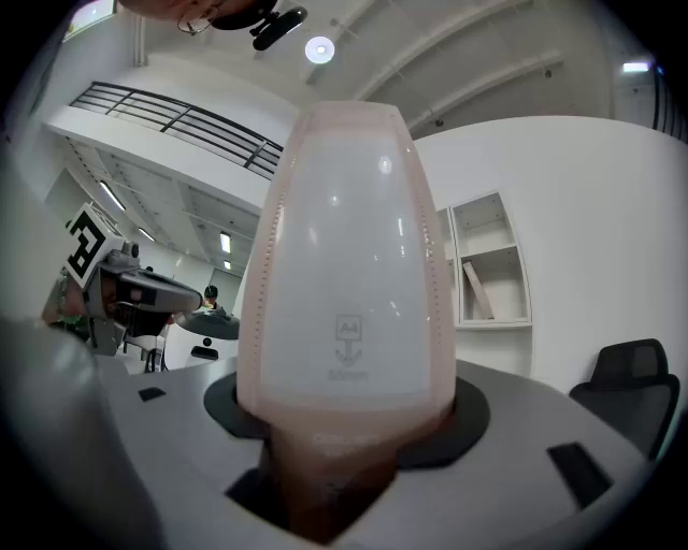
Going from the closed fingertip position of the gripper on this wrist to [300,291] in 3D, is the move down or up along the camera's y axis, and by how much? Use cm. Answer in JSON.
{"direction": "up", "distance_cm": 4.5}

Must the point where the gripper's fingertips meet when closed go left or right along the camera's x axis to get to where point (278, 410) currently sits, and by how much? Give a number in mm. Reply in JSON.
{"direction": "left", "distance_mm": 19}

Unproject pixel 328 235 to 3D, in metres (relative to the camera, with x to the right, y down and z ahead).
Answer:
(-0.008, -0.017, 0.072)

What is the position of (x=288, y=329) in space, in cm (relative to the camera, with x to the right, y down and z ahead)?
(-2.3, 2.2, 6.1)

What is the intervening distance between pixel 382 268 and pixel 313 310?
1.32 inches

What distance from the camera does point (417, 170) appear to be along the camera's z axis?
84 millimetres

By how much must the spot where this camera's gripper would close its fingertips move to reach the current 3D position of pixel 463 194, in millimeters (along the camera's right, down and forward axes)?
(821, -594, 808)

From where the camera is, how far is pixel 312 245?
0.071 meters

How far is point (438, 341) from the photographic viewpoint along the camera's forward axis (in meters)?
0.060

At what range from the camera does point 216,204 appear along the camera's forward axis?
1.841m

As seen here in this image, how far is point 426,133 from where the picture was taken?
2834 millimetres

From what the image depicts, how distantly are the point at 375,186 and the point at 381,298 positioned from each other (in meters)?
0.058

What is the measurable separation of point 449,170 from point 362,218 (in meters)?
1.513

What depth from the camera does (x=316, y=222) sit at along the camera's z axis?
74 mm

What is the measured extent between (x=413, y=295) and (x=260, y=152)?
2.798 meters

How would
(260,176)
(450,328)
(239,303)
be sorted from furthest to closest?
1. (260,176)
2. (239,303)
3. (450,328)

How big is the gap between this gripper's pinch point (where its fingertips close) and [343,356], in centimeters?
5.4

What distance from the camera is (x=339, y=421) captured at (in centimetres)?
4.9

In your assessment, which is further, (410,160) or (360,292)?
(410,160)

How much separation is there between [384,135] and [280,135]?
3.081 metres

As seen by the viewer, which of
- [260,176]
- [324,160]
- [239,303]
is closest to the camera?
[324,160]

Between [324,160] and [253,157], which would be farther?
[253,157]

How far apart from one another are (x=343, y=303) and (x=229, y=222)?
311.5cm

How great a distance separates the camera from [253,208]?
69.39 inches

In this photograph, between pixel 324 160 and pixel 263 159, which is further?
pixel 263 159

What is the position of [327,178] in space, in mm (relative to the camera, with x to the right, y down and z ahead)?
(-10, -51, 80)

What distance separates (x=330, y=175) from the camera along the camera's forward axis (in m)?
0.080
